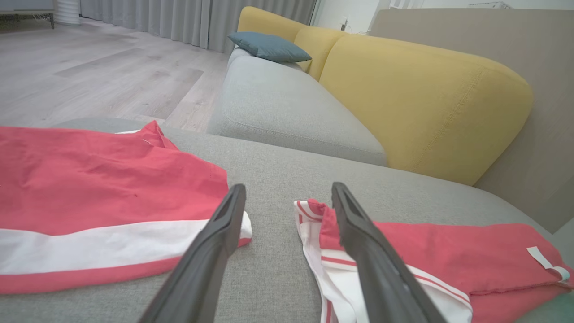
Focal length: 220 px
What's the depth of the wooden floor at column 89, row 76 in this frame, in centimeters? The depth is 130.1 cm.
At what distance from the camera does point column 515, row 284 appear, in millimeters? About 243 mm.
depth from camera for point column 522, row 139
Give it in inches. 25.5 in, roughly.
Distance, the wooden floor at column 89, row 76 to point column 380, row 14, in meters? That's roughly 1.971 m.
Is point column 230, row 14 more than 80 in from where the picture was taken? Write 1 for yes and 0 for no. 1
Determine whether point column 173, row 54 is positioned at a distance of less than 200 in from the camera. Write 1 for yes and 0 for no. 1
